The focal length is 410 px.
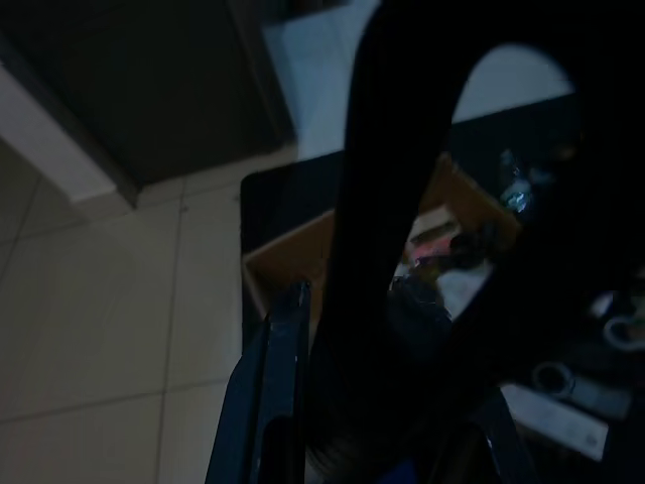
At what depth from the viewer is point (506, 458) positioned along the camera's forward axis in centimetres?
6.2

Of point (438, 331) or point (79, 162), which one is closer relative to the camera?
point (438, 331)

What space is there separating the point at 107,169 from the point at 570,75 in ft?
3.882

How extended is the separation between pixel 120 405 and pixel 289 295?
896 mm

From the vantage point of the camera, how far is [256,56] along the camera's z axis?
893 millimetres

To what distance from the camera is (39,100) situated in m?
0.877

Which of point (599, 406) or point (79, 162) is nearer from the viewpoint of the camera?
point (599, 406)

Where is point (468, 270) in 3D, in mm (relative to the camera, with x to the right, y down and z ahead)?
(214, 42, 596)

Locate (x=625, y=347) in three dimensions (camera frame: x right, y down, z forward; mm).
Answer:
(396, 138, 519)

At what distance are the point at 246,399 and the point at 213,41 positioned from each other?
3.091 ft

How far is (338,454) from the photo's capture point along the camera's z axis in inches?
2.82

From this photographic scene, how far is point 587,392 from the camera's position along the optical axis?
515 mm

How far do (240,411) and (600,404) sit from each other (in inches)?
23.67

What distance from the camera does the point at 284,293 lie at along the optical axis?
0.291 feet

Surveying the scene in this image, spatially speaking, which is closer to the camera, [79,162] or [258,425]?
[258,425]

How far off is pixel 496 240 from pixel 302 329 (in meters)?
0.560

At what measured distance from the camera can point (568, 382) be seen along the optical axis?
1.720 feet

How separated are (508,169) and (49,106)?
1006 millimetres

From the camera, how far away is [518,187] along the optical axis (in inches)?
27.82

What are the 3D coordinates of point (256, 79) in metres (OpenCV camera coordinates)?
(-0.162, -0.384, 0.931)

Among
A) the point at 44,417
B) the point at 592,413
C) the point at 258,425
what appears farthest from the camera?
the point at 44,417

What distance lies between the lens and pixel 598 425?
49.2 cm

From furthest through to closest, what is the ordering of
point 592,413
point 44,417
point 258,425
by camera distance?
point 44,417 → point 592,413 → point 258,425
